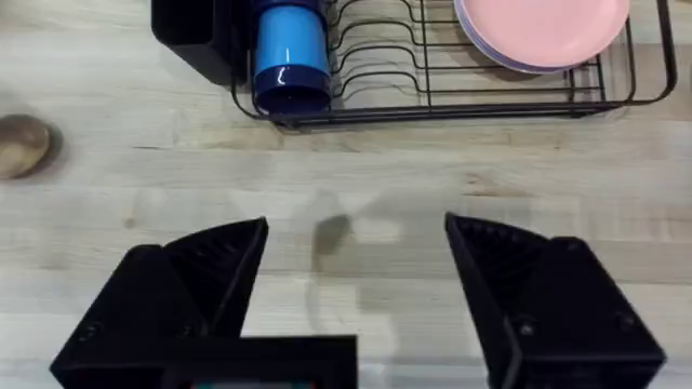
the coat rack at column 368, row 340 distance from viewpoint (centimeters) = Not found
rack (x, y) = column 454, row 75
